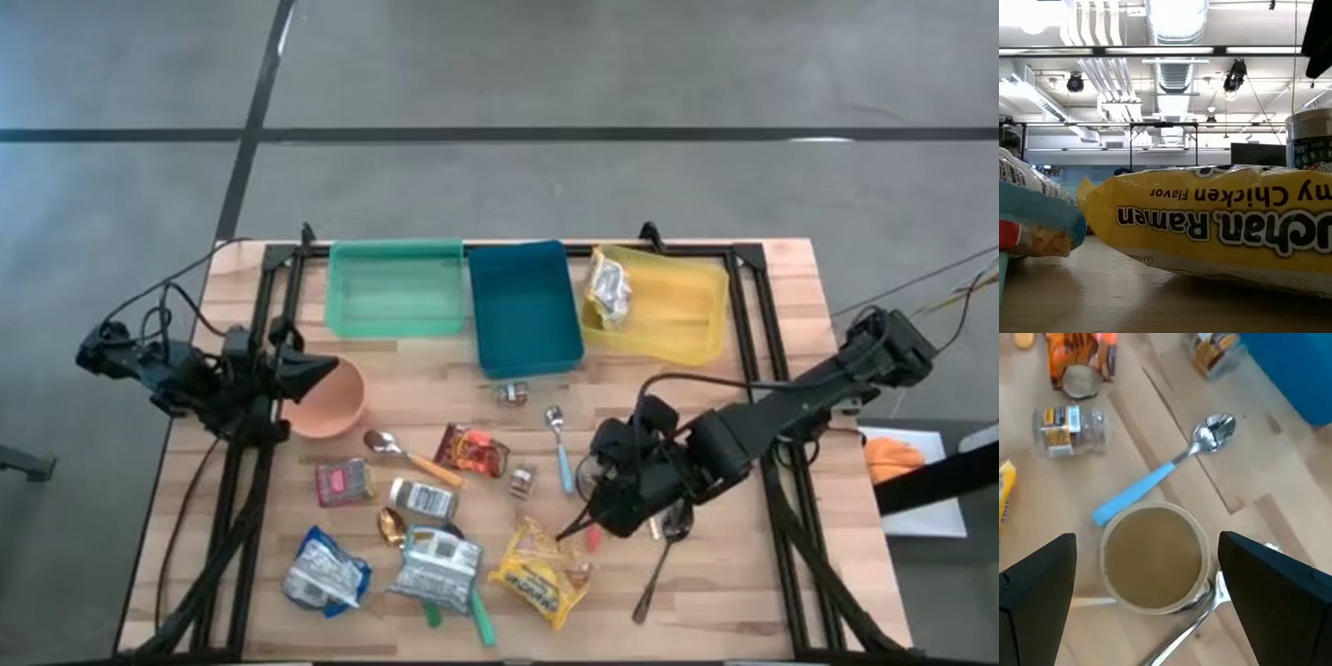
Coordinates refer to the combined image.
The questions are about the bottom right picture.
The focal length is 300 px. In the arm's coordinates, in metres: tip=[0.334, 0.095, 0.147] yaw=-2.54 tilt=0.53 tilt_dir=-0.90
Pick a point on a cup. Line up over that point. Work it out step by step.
Cup: at (1154, 556)
Going straight down, the gripper lands at: (1150, 549)
Error right in the picture: about 0.002 m
Error up in the picture: about -0.004 m
Picture right, in the arm's axes = (cos(yaw), sin(yaw)) = (cos(-2.54), sin(-2.54)) = (-0.824, -0.566)
Picture up, in the arm's axes = (-sin(yaw), cos(yaw)) = (0.566, -0.824)
Move = error right * picture right + error up * picture up = 0.002 * (-0.824, -0.566) + (-0.004) * (0.566, -0.824) = (-0.004, 0.002) m
New position = tip + move = (0.334, 0.095) + (-0.004, 0.002) = (0.330, 0.097) m
Length of the move = sqrt((-0.004)^2 + 0.002^2) = 0.004 m
Lined up to begin with (within 0.02 m)? 0.004 < 0.02, so yes
